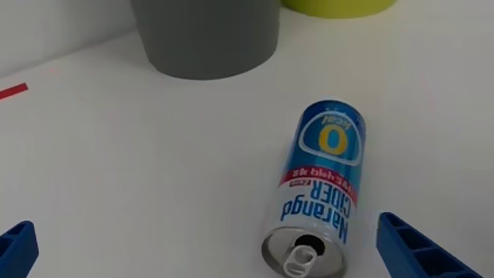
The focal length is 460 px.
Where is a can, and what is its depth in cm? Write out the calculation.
Position in the image: (319, 188)
Opposite edges: (280, 181), (357, 202)
Size in pixels = √((357 − 280)² + (202 − 181)²) = 80 px
Actual size ≈ 5.0 cm
Depth = focal length × actual size / size in pixels = 460 × 5.0 / 80 = 28.8 cm
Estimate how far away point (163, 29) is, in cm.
47.1
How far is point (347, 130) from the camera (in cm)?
32.8
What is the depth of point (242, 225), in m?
0.324
